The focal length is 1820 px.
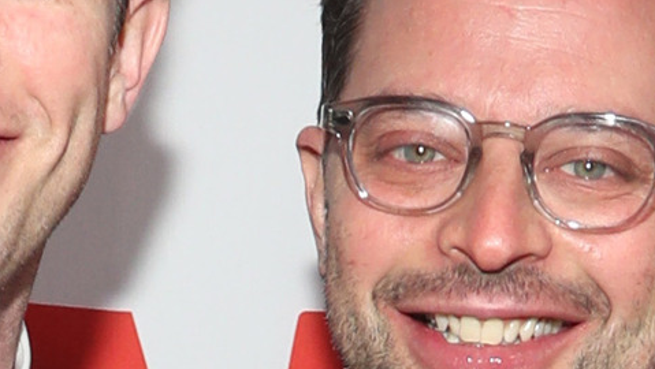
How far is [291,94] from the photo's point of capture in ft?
11.4

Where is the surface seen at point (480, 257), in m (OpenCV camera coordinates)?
(0.20, 0.09, 2.36)

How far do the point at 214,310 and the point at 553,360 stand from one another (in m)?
1.17

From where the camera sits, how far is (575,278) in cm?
241

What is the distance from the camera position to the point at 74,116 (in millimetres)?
2390

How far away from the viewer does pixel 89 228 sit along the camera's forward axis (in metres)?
3.46

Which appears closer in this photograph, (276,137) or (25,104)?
(25,104)

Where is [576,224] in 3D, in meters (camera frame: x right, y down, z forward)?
(0.33, 0.05, 2.41)

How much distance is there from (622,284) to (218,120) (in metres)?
1.22

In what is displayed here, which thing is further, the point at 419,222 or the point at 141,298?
the point at 141,298

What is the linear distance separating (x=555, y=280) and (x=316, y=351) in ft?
4.03

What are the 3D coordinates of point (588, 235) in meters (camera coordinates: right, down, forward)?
(0.34, 0.07, 2.43)

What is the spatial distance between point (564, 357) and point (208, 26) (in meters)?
1.27

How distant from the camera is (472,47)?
246cm

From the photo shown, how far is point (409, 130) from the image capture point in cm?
243

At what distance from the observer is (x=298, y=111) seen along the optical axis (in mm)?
3487

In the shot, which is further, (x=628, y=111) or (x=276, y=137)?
(x=276, y=137)

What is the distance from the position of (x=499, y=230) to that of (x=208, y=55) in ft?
4.04

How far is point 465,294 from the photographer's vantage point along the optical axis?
7.88 feet

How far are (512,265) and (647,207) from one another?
0.68 feet

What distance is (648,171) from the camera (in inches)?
97.0
